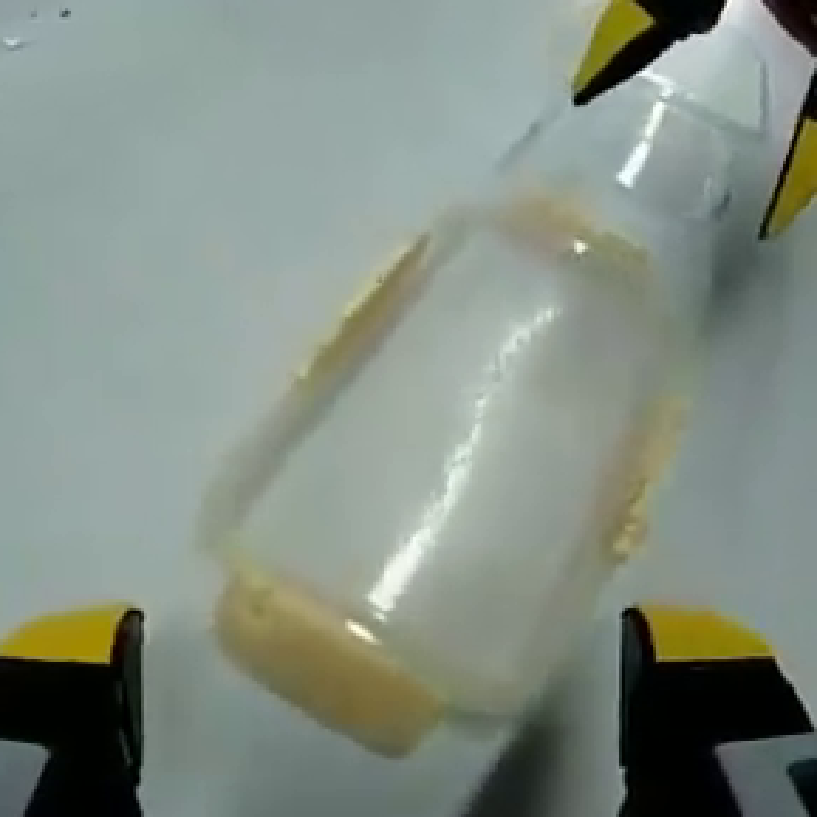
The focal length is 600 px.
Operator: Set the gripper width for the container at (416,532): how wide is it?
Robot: 12.0 centimeters
